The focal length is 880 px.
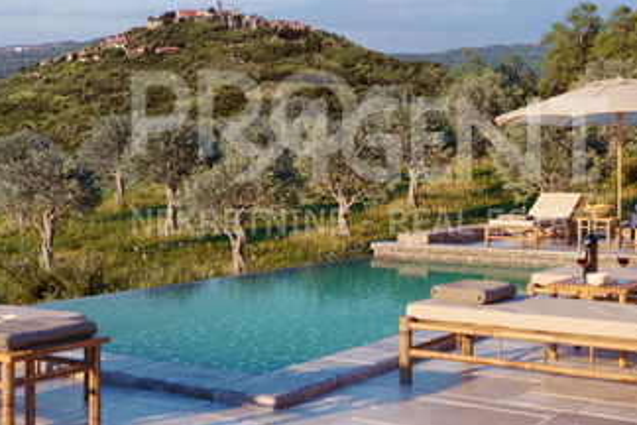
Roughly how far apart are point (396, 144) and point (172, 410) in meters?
14.0

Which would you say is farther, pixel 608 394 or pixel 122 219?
pixel 122 219

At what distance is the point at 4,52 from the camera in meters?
61.3

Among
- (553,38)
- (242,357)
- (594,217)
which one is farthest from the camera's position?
(553,38)

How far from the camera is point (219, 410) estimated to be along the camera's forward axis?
15.8 feet

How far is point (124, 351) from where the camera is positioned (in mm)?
7509

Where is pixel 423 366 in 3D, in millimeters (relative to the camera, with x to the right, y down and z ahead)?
(679, 987, 5708)

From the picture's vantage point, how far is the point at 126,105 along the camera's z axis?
35523 millimetres

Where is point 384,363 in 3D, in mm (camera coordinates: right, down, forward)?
(414, 933, 5550)

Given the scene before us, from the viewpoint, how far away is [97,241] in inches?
673

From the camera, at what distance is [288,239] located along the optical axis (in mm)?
15819

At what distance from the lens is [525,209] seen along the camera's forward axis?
60.6ft

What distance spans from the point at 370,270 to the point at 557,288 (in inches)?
246

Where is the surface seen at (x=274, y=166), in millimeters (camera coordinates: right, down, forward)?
(-763, -810, 15368)

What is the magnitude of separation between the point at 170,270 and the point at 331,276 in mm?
2516

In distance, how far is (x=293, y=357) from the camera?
7.38 m

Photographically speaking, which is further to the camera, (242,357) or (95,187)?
(95,187)

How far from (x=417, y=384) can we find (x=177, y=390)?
1.39 meters

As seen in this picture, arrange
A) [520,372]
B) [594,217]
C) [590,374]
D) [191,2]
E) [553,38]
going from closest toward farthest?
[590,374] < [520,372] < [594,217] < [553,38] < [191,2]

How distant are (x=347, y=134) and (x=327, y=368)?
42.0ft

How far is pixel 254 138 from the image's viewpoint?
17586mm

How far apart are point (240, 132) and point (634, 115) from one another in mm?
8411

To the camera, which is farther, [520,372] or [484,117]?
[484,117]
